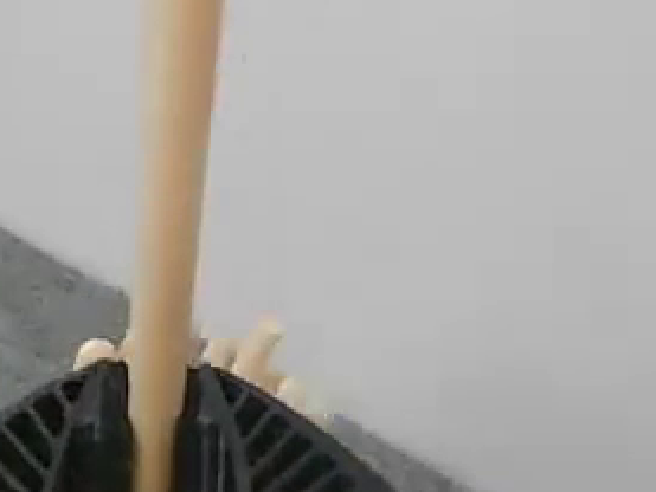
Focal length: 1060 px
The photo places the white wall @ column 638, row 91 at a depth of 14.1 inches.
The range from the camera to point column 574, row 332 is 16.1 inches.
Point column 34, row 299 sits 17.2 inches from the camera.
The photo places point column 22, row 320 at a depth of 16.7 inches.
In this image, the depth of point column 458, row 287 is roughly 16.4 inches.
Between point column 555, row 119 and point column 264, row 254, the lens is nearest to point column 555, row 119.
